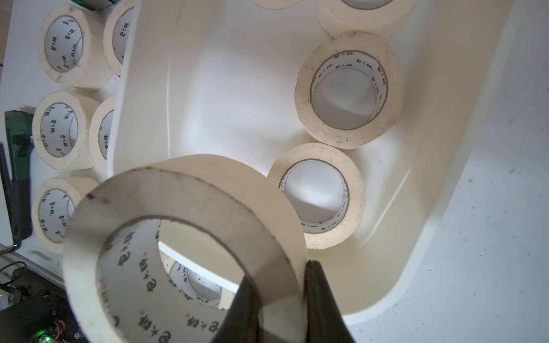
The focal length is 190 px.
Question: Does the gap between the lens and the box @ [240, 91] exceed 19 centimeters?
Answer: yes

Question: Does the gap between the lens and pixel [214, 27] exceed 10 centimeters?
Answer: yes

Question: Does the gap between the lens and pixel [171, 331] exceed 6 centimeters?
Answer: yes

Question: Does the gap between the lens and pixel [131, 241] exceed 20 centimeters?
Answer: no

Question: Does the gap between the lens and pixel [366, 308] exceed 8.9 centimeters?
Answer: yes

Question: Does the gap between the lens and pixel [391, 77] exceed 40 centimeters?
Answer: no

